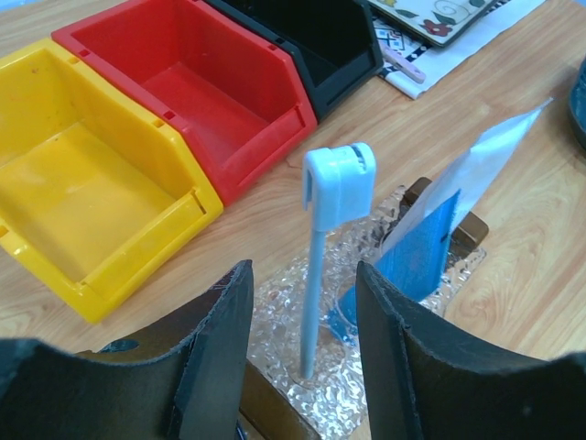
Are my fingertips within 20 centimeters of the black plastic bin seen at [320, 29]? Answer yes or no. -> No
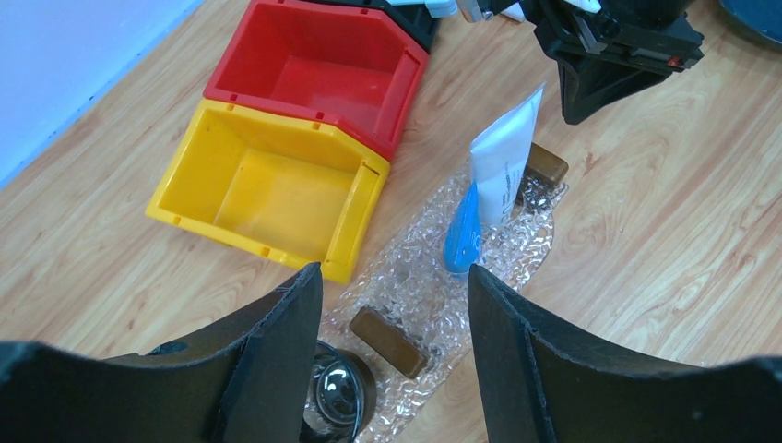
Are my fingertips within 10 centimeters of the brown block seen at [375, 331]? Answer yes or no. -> No
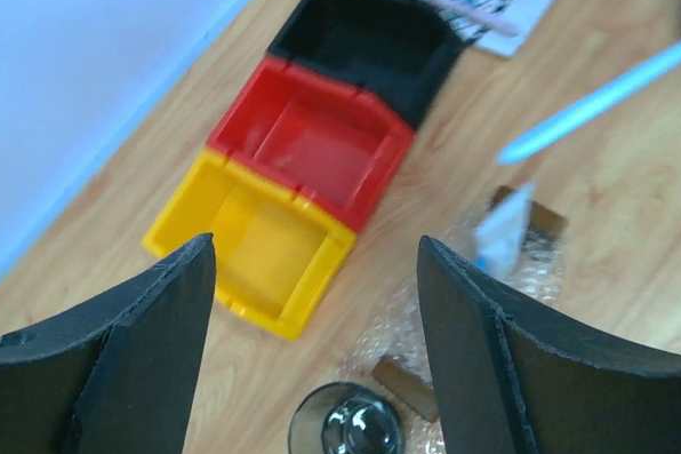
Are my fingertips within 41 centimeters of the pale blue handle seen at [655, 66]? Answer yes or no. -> Yes
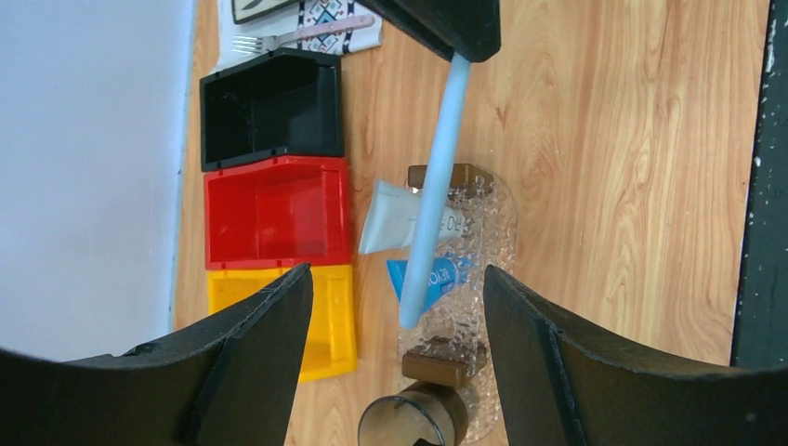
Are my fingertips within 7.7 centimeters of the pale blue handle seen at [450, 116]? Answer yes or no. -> Yes
